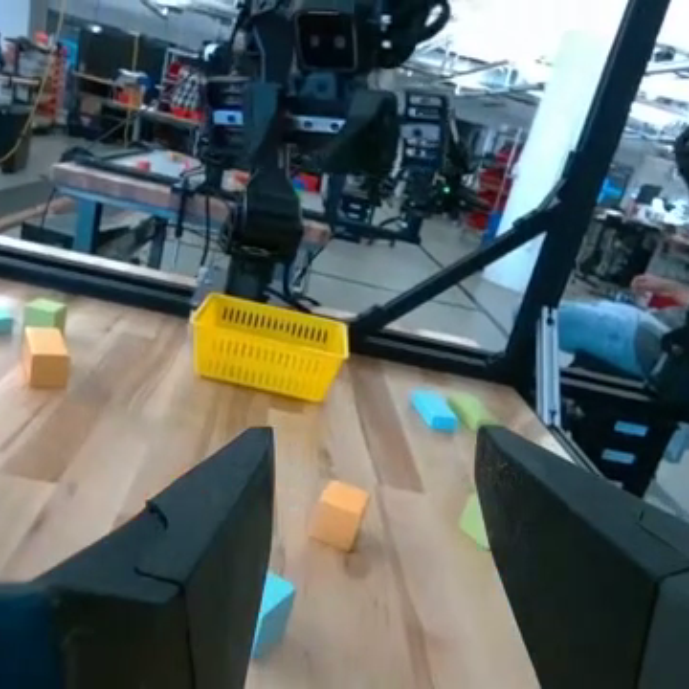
wrist view, how much up or down to line the jaws with the small teal cube seen at x=278, y=609? Use cm.
Answer:
17.2 cm down
50 cm forward along the gripper axis — would that still leave it short of the orange block seen at x=343, y=504? Return a boolean.
Answer:
false
What is the depth gap between the gripper fingertips and the small teal cube seen at x=278, y=609, along the approach direction only? Use cm.
Answer:
15.0 cm
Am I to the right of the small teal cube seen at x=278, y=609, meaning I should slide left? Return a boolean.
Answer:
true
what's the in-plane offset to the orange block seen at x=343, y=504 from the tool tip's line
Use cm.
Answer:
0.1 cm left, then 17.6 cm down
